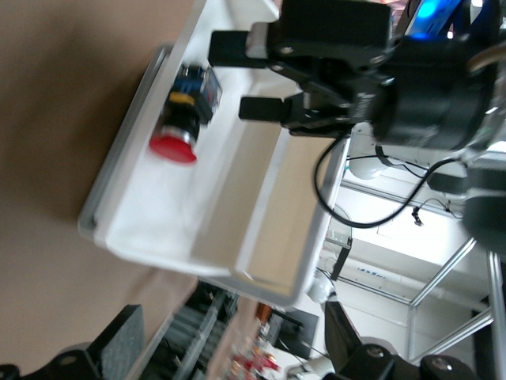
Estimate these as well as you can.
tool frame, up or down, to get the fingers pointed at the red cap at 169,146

Go up.

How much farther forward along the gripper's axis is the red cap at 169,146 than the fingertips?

Around 8.5 cm to go.

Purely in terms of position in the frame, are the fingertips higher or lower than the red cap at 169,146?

The fingertips are lower in the frame.

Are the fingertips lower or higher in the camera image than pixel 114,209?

In the camera image, the fingertips appear lower than pixel 114,209.

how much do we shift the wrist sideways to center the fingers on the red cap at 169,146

Close to 5.8 cm to the left.

